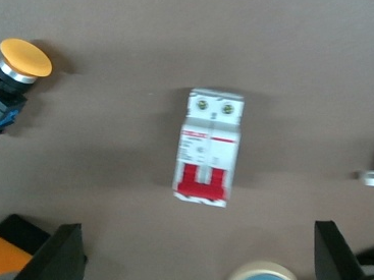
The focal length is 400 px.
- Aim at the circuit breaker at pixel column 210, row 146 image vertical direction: up
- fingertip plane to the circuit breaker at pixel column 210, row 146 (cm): 9
